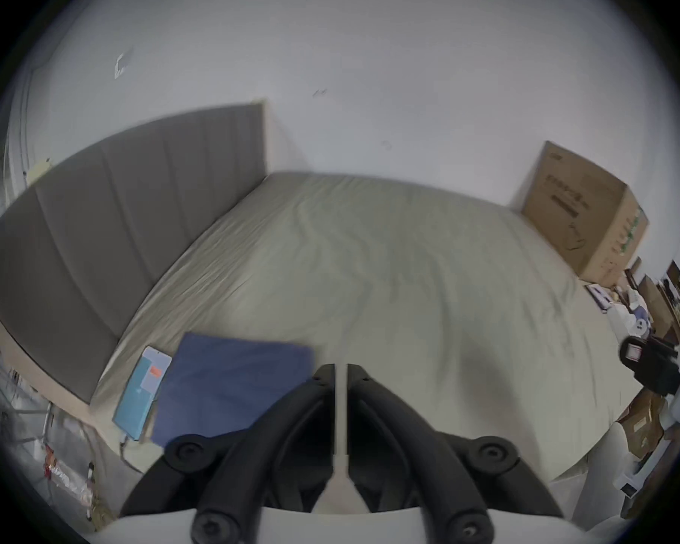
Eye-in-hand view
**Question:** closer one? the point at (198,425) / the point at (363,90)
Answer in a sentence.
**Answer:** The closer one is the point at (198,425).

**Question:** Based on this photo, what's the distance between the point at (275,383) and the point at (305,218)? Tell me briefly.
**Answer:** 47.6 cm

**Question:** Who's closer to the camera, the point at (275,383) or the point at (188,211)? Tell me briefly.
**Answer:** The point at (275,383), I think.

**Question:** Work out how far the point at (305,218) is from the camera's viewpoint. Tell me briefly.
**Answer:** Estimated at 62.1 cm.

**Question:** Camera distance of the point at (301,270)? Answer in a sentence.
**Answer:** It's about 45.1 cm away.

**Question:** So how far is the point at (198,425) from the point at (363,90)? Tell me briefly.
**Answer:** Close to 117.4 cm.

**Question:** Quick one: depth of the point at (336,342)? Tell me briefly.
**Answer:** 33.2 cm, roughly.

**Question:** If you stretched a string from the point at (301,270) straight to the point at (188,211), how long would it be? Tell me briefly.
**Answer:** About 36.5 cm, straight-line.

